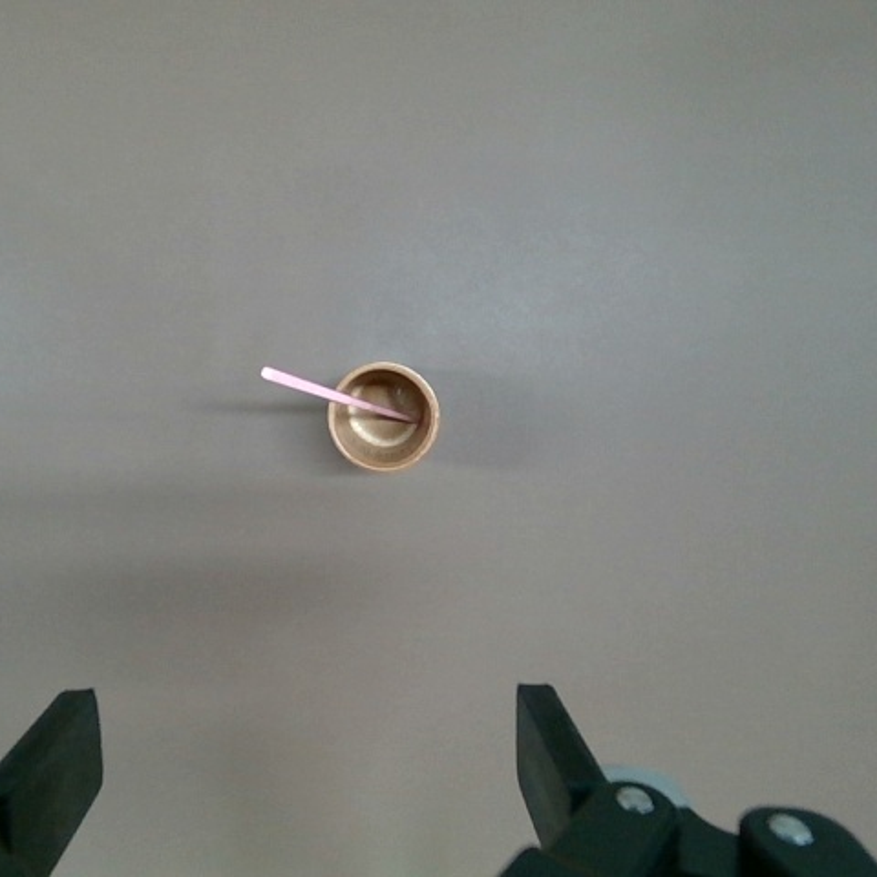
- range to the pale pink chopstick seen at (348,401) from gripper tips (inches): 16
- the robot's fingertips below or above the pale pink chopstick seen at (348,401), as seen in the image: below
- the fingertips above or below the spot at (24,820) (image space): above
